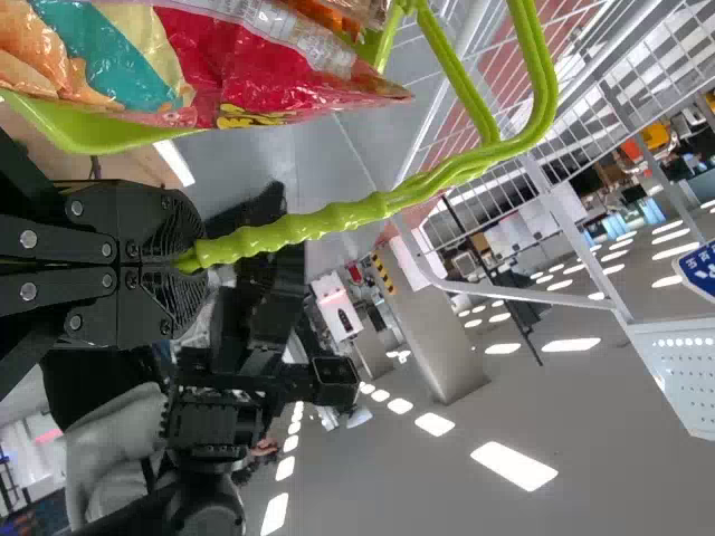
[request] In this photo, does the spot at pixel 107,398 lie less than 1 m from the point the shot was taken from?
[reply] no
